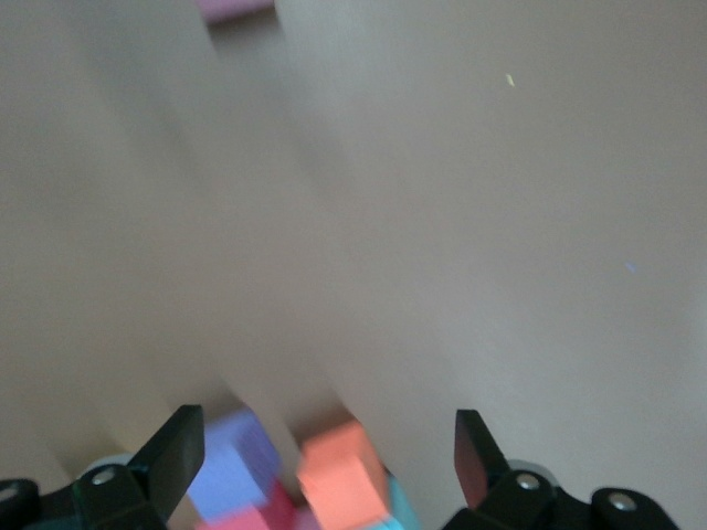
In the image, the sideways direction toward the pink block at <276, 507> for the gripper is left.
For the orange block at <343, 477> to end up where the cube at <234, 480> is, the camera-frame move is 9.2 cm to the left, 0.6 cm down and 0.6 cm forward.
